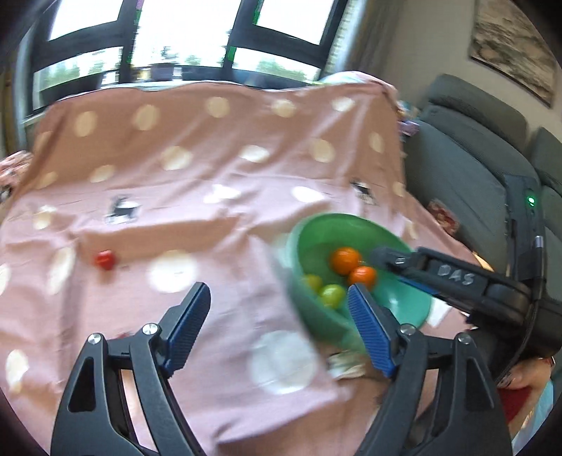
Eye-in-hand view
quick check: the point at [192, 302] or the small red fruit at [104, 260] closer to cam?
The point at [192, 302]
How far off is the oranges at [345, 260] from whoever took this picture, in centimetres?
30.5 cm
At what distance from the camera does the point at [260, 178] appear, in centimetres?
48.4 cm
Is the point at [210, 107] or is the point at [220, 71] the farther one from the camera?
The point at [220, 71]
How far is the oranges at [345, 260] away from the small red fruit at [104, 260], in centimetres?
34.4 cm
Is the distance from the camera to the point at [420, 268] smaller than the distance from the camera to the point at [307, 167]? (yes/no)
Yes
